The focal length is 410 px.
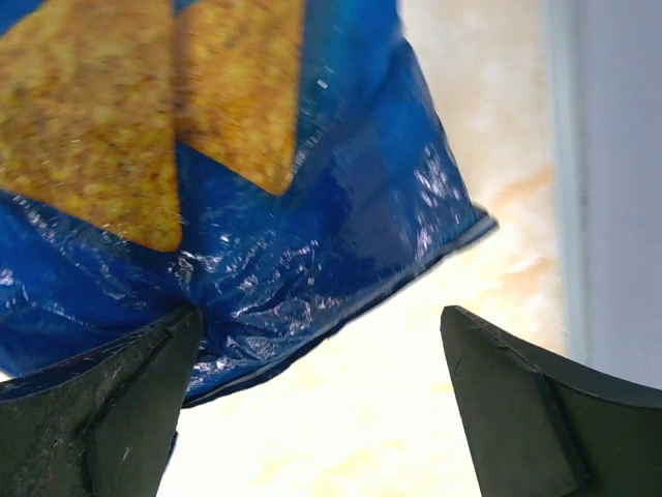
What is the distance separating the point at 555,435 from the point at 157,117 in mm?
118

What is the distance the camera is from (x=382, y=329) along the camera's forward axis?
198mm

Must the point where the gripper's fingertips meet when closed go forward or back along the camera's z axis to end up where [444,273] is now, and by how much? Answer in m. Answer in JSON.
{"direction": "forward", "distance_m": 0.046}

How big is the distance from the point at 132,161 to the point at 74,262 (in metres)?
0.033

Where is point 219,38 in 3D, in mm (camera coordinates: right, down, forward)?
(-30, -57, 108)

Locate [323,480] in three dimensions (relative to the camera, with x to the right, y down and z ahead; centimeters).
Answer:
(-0.4, 13.3, 23.4)

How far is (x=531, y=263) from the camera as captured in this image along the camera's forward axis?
0.212 metres

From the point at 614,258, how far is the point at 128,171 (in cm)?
25.8

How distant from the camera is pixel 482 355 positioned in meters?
0.110

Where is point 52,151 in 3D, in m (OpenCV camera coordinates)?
(-0.071, -0.026, 0.102)

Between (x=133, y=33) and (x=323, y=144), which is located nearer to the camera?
(x=133, y=33)

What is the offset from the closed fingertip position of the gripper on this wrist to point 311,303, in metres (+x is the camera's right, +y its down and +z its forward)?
(-0.003, -0.003, -0.013)

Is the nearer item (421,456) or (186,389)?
(186,389)

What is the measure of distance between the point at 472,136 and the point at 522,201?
4.7 cm

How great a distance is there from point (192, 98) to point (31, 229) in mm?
55

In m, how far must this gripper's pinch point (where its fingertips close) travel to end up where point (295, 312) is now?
0.016

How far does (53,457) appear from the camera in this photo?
67 millimetres

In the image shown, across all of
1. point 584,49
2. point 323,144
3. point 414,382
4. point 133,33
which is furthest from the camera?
point 414,382

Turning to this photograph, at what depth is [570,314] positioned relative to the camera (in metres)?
0.246

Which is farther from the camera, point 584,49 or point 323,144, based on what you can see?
point 584,49

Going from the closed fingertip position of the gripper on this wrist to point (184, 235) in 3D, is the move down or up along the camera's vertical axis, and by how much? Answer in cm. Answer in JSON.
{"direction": "up", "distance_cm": 2.5}

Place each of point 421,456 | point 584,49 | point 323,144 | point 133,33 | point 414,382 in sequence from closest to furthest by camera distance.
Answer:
point 133,33, point 323,144, point 584,49, point 414,382, point 421,456

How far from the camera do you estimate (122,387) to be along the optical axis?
0.091 meters

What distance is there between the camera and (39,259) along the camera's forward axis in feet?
0.359

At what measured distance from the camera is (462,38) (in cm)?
14.9

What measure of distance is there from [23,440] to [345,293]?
0.095 meters

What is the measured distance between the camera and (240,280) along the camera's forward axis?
0.126 m
